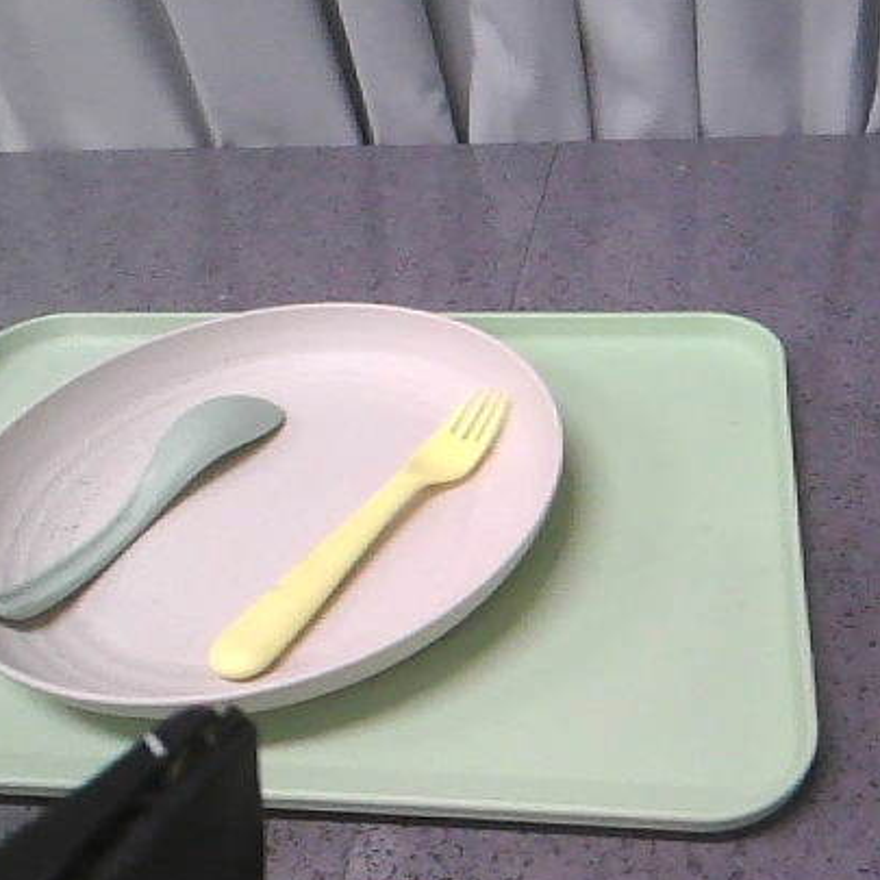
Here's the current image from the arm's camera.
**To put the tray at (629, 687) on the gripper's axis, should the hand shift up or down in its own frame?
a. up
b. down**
b. down

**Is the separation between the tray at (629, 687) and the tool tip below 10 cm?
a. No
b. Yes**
a. No

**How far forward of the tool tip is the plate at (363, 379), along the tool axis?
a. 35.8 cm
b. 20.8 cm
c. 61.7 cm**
a. 35.8 cm

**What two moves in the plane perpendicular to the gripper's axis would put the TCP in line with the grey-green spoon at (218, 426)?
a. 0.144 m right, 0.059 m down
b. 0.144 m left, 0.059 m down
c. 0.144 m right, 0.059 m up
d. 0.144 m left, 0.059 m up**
b. 0.144 m left, 0.059 m down

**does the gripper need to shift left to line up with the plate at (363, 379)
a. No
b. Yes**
b. Yes

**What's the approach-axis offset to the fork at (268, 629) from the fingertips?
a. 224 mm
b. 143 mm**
a. 224 mm

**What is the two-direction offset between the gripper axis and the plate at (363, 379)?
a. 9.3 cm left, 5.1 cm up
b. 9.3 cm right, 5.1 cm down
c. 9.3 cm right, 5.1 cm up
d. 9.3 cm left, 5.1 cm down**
d. 9.3 cm left, 5.1 cm down

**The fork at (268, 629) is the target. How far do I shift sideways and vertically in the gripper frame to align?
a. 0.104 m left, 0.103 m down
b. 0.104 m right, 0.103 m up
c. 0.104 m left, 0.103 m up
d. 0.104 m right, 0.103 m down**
a. 0.104 m left, 0.103 m down

